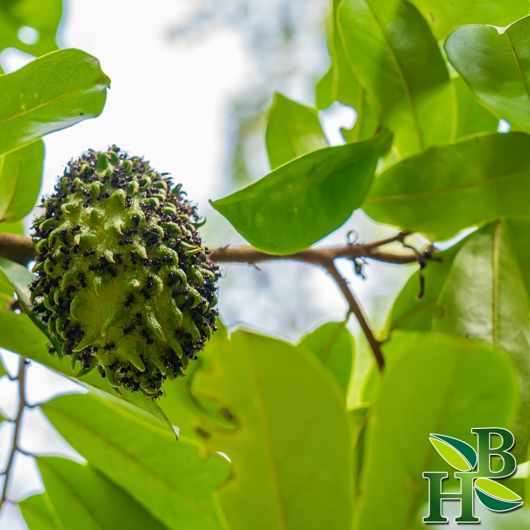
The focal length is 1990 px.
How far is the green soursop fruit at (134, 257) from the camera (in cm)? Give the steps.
Edges: (117, 148), (117, 392)
Physical size ≈ 10.9 cm
Size in pixels = 392 − 148 = 244 px
Depth = focal length × physical size / size in pixels = 1990 × 10.9 / 244 = 88.9 cm
